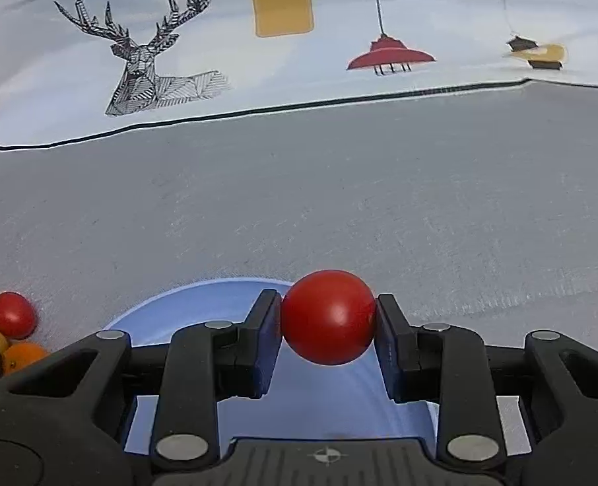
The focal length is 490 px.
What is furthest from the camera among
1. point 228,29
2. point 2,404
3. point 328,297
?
point 228,29

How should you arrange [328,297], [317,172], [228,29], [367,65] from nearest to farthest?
[328,297], [317,172], [367,65], [228,29]

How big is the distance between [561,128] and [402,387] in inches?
13.28

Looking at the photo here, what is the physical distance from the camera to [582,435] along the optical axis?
57 millimetres

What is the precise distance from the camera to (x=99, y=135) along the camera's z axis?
42.8 centimetres

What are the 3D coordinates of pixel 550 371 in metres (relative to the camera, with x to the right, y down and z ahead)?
(0.043, 0.024, 0.077)

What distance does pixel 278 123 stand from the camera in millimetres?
402

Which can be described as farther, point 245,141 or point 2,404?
point 245,141

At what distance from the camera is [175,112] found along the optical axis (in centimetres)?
43.2

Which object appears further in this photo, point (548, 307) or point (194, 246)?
point (194, 246)

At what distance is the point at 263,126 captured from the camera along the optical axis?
1.315 ft

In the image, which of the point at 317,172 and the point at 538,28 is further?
the point at 538,28

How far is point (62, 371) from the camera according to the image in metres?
0.083

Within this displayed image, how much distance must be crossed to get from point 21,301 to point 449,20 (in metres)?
0.467

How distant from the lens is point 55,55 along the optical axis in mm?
504

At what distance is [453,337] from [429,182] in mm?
255

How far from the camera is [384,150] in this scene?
0.365 m

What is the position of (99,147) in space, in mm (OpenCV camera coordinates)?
(-180, -82, 414)

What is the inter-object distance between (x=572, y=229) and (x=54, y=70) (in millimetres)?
548

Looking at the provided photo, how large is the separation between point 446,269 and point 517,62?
0.235 metres

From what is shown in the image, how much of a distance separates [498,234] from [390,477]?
0.278 metres

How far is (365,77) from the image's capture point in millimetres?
426

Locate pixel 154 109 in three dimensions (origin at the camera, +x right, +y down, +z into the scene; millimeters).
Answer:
(-138, -123, 441)
